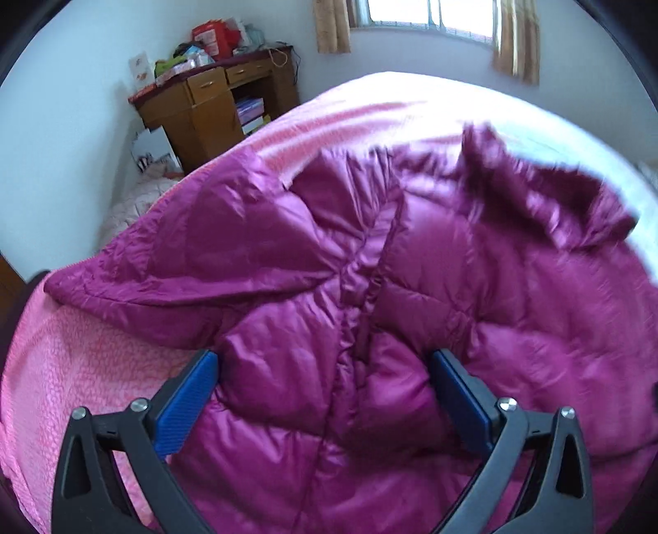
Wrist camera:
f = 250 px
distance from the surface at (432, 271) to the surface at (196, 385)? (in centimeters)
11
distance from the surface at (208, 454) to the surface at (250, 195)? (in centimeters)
13
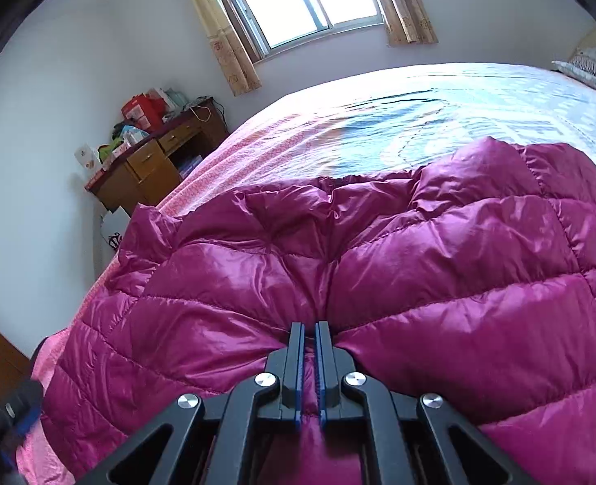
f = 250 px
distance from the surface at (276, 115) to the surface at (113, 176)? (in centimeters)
110
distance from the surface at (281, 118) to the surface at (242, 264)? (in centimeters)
54
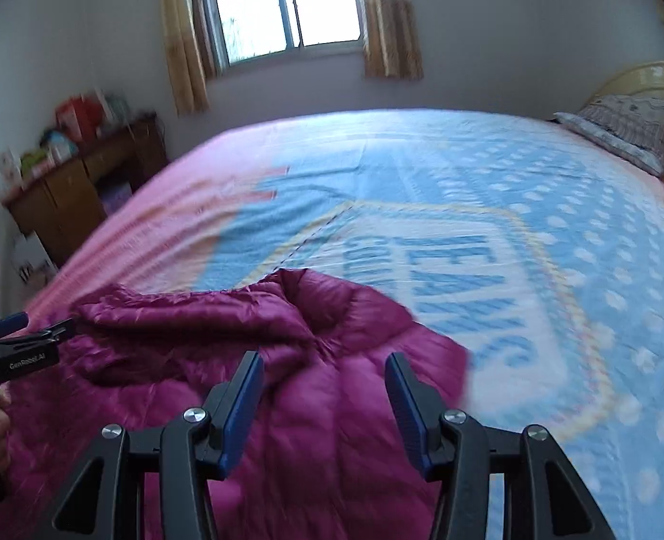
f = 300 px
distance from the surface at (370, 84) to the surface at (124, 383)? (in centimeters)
181
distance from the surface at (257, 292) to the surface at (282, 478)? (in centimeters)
14
